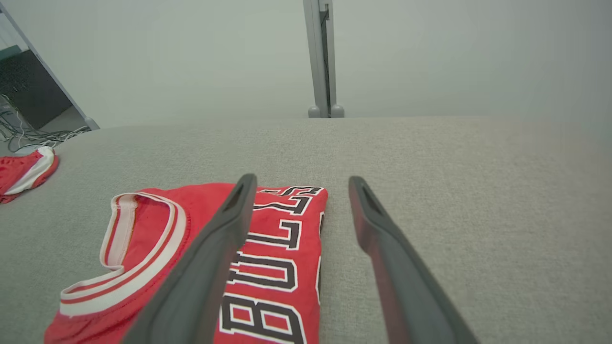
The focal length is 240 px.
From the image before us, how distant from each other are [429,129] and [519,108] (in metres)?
0.435

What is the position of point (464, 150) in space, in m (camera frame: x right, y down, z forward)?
(0.214, -0.024, 0.306)

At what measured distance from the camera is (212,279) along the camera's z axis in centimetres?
6.2

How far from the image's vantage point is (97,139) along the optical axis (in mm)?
506

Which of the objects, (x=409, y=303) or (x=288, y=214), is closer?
(x=409, y=303)

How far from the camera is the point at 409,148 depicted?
0.322 metres

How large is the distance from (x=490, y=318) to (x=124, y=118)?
117.3 cm

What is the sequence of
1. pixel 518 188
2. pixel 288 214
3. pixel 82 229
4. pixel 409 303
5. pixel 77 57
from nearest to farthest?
pixel 409 303, pixel 288 214, pixel 518 188, pixel 82 229, pixel 77 57

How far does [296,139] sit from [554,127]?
38.5cm

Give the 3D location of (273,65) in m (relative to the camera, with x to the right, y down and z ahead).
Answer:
(-0.085, -0.286, 0.644)

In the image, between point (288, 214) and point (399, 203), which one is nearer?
point (288, 214)

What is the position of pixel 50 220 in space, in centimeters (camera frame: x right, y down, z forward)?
(-35.7, 7.4, 31.1)

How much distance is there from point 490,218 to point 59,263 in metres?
0.476

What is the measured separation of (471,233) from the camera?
0.718 feet

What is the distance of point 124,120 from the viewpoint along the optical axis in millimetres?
911

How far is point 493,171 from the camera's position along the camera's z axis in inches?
10.69

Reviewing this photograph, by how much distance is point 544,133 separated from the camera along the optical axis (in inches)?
12.44

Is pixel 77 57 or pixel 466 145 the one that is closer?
pixel 466 145

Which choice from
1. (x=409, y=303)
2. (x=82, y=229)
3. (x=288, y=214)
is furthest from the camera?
(x=82, y=229)

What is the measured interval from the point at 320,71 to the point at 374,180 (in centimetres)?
45.3

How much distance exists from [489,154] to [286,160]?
0.267 metres

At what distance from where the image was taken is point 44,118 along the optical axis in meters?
1.630

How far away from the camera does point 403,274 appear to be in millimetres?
66
